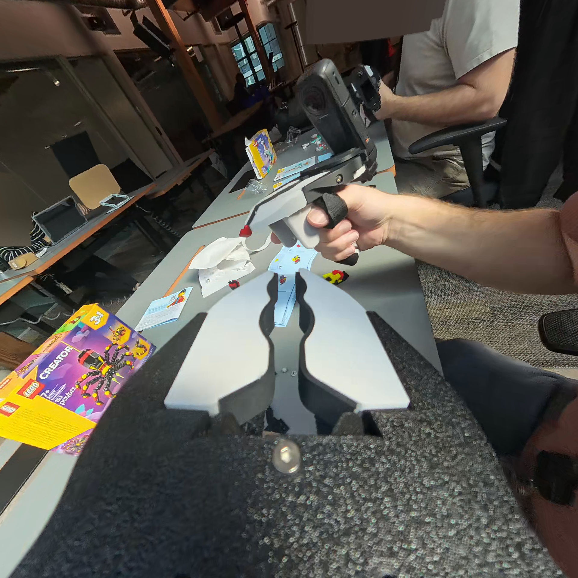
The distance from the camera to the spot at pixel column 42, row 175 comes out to 326.1 centimetres.
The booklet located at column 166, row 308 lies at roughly 58.7 centimetres from the camera.
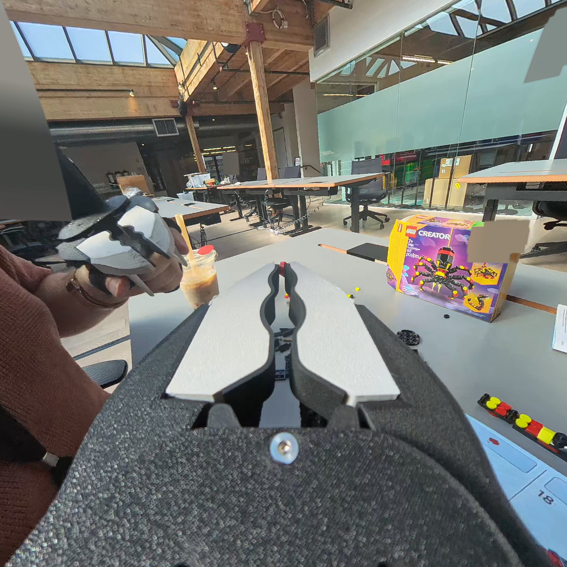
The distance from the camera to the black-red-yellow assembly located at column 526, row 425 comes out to 22.7 centimetres.
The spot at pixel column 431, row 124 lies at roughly 343.1 centimetres from the camera.
